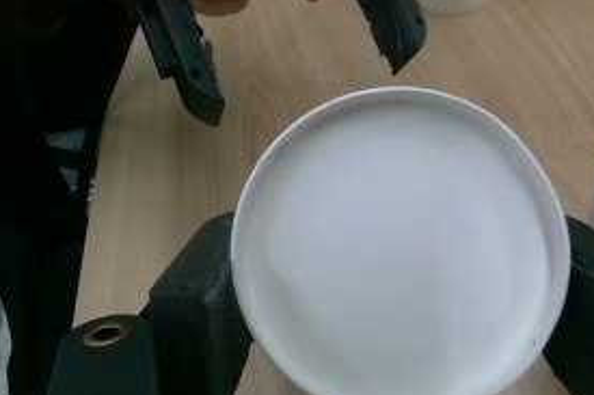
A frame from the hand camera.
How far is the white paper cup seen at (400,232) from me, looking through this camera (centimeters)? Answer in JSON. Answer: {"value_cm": 7.8}
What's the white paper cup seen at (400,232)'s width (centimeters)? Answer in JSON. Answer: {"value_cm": 5.3}
